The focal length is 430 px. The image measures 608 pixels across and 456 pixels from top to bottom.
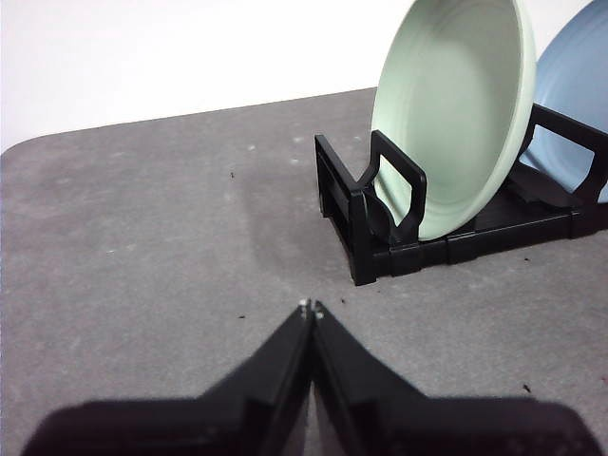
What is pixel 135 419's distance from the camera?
54 millimetres

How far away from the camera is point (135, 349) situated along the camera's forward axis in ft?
0.943

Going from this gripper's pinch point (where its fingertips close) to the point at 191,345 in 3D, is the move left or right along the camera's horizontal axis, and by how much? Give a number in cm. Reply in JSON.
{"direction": "left", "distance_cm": 7.9}

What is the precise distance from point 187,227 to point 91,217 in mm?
115

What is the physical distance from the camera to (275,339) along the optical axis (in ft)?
0.338

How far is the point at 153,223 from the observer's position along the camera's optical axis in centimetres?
42.8

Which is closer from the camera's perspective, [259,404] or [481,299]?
[259,404]

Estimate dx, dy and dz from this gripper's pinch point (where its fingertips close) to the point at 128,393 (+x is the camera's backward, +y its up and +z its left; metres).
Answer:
(-0.126, -0.071, 0.109)

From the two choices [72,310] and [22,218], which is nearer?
[72,310]

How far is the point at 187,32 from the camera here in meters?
0.674

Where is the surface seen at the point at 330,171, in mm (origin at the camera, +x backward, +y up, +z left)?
(-355, 47, -15)

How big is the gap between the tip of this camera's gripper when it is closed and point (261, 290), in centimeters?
20.0

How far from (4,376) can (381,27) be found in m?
0.698

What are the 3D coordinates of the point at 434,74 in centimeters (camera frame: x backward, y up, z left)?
(-36.4, 13.0, -10.4)

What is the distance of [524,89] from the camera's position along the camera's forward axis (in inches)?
9.59

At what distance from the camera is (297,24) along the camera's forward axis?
69.8 cm

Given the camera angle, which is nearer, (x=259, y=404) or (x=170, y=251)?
(x=259, y=404)

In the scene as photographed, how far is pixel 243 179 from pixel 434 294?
0.275m

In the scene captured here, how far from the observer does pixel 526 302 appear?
291 millimetres

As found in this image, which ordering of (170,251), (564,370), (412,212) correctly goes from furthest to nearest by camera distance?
1. (170,251)
2. (412,212)
3. (564,370)

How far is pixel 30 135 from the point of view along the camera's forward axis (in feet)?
2.307

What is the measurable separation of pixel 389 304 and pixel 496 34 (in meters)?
0.193

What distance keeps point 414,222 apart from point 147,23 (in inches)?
22.07

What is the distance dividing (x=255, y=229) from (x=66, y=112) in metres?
0.489

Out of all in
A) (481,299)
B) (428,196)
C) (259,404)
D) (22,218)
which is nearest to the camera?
(259,404)

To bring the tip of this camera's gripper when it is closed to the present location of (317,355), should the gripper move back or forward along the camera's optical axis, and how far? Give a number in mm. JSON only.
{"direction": "back", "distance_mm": 28}

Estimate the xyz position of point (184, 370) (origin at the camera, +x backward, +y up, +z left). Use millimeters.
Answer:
(-268, -88, 78)
